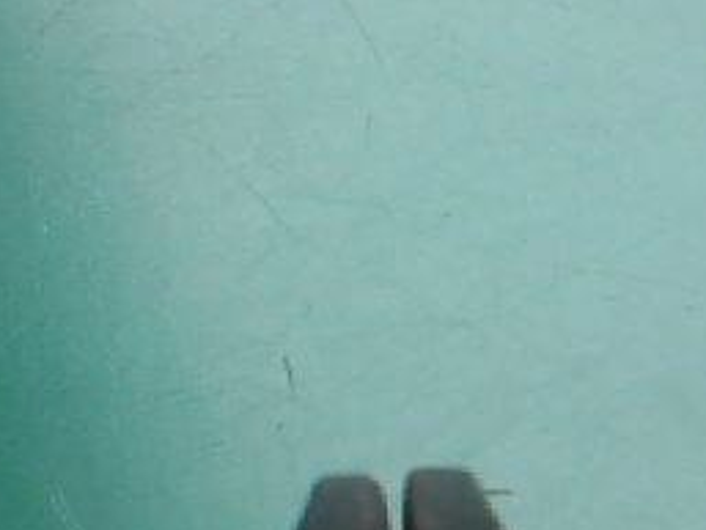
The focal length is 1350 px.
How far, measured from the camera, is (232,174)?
322 millimetres

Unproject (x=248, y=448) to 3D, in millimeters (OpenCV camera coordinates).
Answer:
(-22, 39, 288)

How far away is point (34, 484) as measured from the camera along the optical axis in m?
0.29

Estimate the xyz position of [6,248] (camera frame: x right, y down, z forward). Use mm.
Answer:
(-79, -4, 314)

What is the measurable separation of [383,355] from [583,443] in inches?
1.85

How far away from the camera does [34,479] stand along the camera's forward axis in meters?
0.29

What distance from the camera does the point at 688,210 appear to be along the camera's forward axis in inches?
12.35

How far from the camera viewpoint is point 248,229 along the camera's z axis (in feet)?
1.03

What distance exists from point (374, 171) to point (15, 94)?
0.300 ft

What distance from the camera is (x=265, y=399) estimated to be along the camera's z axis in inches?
11.55

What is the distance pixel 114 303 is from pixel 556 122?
11.3 centimetres

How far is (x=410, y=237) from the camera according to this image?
0.31m

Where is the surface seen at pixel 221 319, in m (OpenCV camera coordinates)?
(-0.029, 0.012, 0.303)

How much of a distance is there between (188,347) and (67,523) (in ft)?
0.15

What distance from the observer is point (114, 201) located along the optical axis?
1.046 feet

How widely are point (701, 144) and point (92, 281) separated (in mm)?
147

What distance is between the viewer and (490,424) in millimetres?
289

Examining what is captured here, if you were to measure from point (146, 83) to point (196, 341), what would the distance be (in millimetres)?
73
